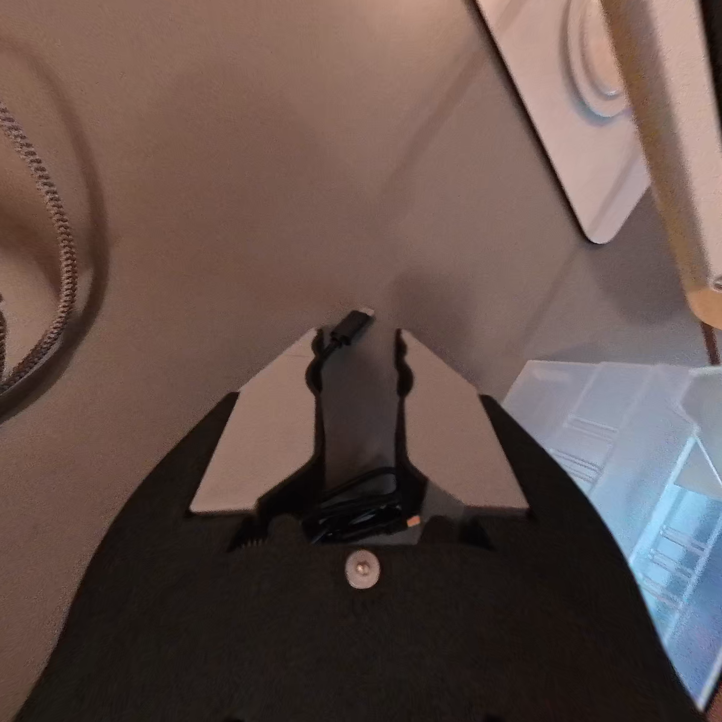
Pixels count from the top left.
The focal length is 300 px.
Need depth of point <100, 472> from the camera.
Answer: 13.0 centimeters
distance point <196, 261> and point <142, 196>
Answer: 3.0 centimeters
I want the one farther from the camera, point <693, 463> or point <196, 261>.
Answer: point <693, 463>
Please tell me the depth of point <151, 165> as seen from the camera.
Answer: 12.1 centimeters
